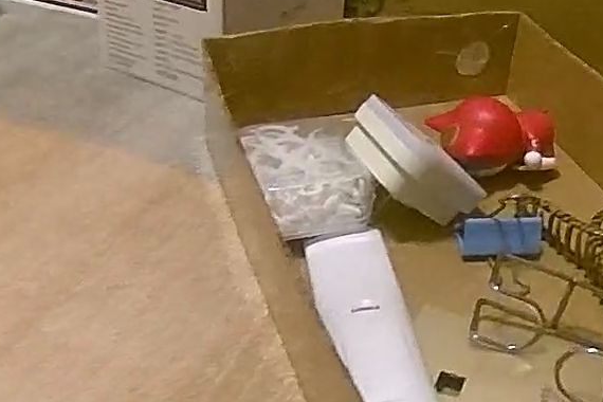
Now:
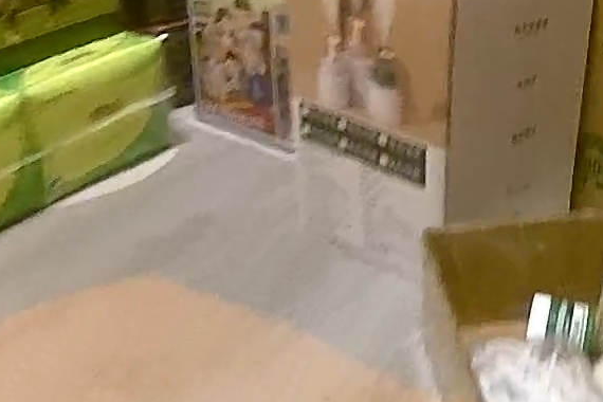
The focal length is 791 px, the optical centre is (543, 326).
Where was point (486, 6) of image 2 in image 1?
out of view
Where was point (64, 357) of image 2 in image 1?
out of view
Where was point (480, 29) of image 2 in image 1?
out of view
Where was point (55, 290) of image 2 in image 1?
out of view
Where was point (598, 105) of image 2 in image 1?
out of view
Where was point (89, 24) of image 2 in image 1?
out of view
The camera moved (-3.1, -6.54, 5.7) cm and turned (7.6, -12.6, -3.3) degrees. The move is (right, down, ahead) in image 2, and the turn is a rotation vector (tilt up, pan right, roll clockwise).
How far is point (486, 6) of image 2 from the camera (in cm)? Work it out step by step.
Match in image 1: out of view, so can't triangulate
Estimated depth: about 37.4 cm
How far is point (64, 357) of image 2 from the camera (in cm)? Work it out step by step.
Match in image 1: out of view, so can't triangulate
Estimated depth: about 37.6 cm
